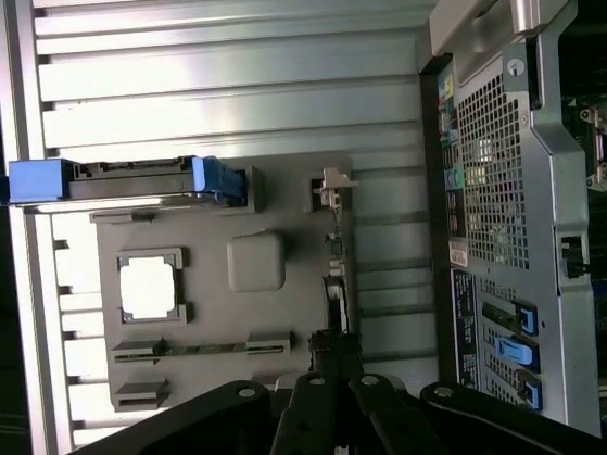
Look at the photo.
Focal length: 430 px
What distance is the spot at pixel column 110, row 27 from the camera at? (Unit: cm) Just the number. 36.9
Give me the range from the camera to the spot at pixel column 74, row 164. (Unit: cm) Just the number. 21.7
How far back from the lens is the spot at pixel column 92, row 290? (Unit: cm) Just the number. 37.6
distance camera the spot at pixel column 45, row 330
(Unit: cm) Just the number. 37.7
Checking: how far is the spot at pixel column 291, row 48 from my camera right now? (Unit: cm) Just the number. 36.4
